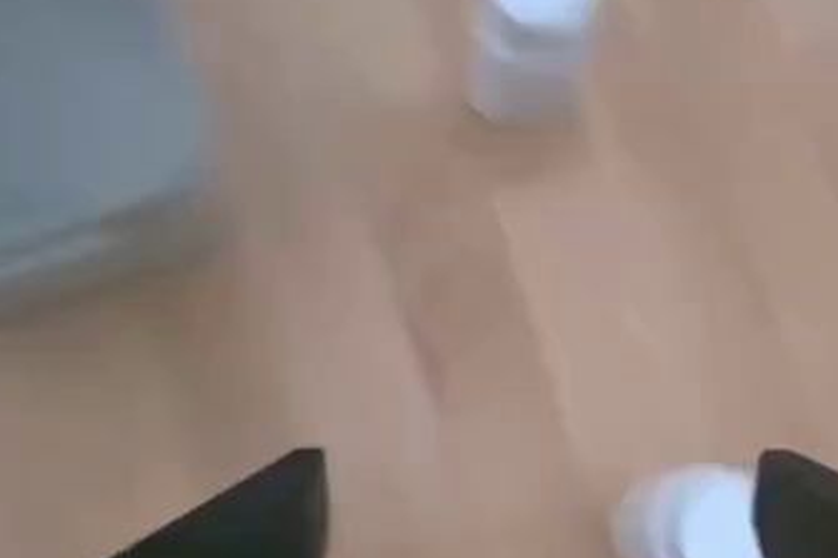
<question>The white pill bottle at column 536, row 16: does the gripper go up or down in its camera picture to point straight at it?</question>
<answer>up</answer>
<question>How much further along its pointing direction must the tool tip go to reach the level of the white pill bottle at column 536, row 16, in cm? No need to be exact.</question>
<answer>18 cm</answer>
